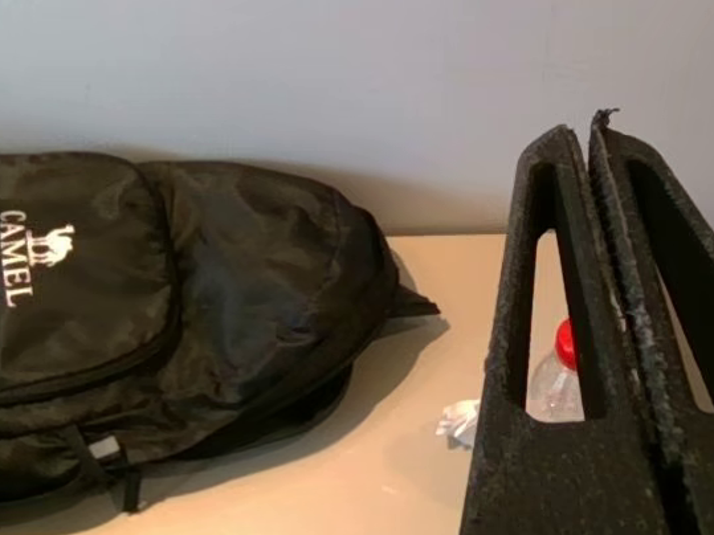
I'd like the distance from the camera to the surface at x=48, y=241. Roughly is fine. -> approximately 68 centimeters
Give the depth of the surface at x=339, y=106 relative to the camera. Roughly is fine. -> approximately 69 centimeters
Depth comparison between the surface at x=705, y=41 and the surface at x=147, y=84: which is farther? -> the surface at x=147, y=84
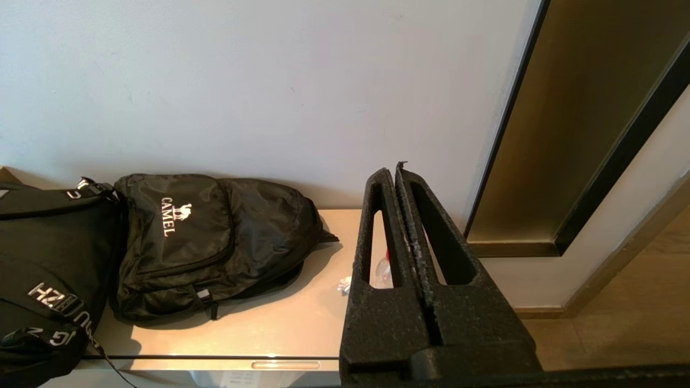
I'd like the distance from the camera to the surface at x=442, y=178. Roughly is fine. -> approximately 74 centimeters
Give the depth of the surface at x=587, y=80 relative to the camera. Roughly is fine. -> approximately 57 centimeters
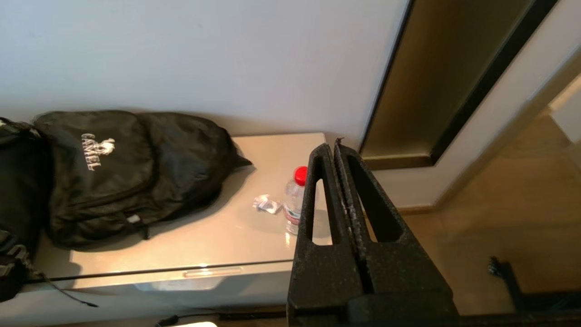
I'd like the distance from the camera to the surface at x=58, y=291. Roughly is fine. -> approximately 57 centimeters
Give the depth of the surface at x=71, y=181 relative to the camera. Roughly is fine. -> approximately 59 centimeters
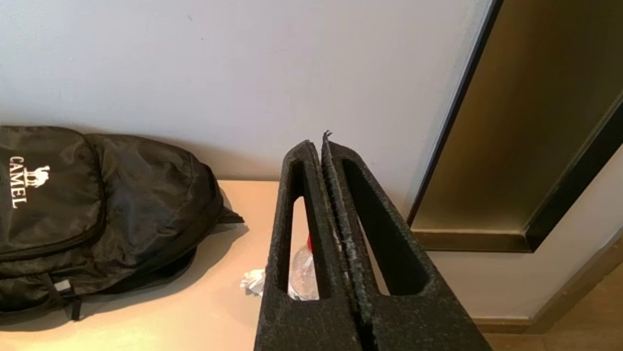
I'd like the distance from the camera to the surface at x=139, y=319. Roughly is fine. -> approximately 61 centimeters
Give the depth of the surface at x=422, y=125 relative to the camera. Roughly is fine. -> approximately 73 centimeters
